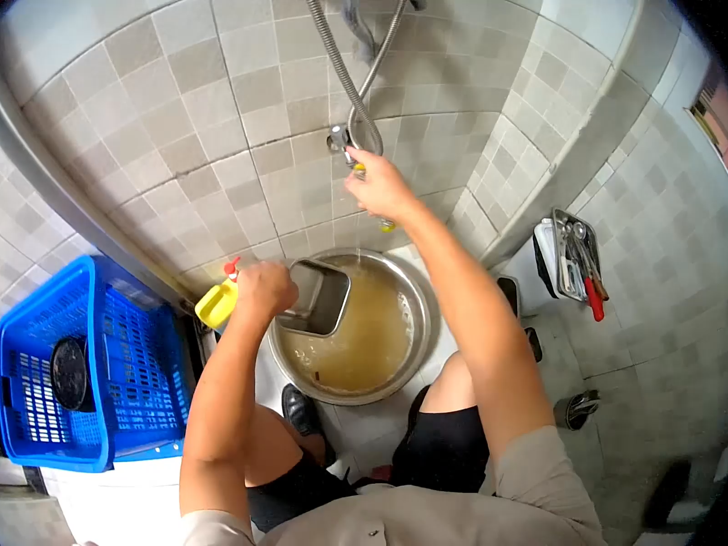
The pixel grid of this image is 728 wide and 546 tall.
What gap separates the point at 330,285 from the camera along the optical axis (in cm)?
62.1

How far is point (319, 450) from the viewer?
702 millimetres

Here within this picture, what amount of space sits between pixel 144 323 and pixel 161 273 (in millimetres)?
148

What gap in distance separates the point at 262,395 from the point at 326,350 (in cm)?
25.7

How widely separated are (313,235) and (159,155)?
1.520 feet

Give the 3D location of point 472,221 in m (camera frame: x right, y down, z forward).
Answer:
(0.361, -0.173, 0.872)

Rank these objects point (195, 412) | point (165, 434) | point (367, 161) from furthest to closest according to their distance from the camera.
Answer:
point (165, 434), point (367, 161), point (195, 412)

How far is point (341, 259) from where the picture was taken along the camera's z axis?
869 millimetres

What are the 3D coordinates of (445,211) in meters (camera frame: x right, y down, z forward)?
(0.274, -0.207, 0.902)

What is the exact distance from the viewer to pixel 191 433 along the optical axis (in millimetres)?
259

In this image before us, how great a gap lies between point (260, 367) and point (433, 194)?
2.507 feet

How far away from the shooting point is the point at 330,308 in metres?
0.623

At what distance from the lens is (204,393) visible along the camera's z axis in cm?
28.5

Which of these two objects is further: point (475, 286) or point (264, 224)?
point (264, 224)

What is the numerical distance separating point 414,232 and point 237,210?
0.400m

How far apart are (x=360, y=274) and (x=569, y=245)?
696 millimetres

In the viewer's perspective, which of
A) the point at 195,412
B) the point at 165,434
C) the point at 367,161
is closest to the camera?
the point at 195,412

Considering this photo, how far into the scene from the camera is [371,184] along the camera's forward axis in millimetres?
375

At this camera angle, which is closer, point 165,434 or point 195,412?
point 195,412

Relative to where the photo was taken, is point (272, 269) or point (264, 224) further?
point (264, 224)

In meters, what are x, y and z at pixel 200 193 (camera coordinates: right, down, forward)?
(-0.309, -0.156, 0.456)

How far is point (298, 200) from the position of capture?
60.7 centimetres

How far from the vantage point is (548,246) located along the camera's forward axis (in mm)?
707
